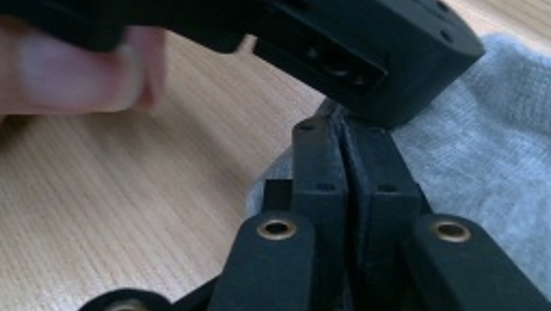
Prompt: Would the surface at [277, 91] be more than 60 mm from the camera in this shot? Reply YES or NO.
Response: YES

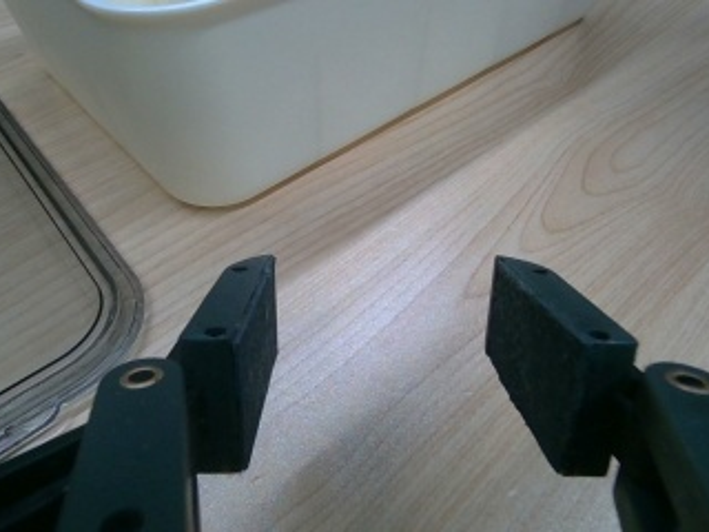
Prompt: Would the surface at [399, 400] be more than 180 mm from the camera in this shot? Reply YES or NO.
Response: NO

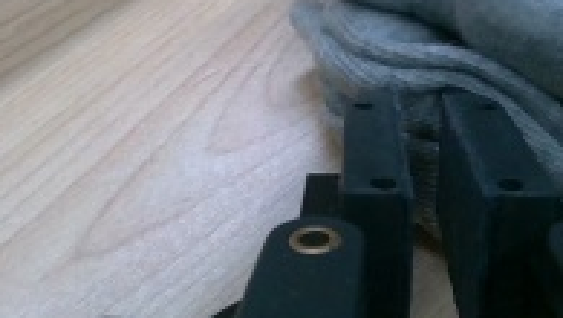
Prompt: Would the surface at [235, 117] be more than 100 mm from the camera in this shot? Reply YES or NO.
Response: YES

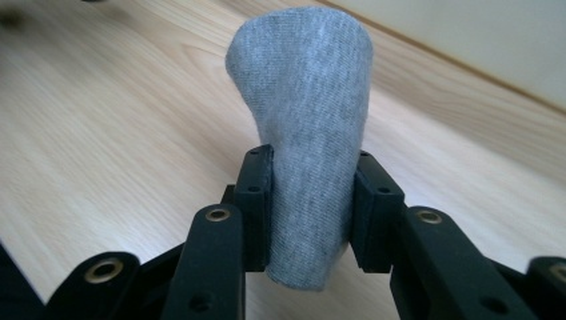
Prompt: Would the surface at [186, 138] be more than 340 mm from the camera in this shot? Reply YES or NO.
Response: NO

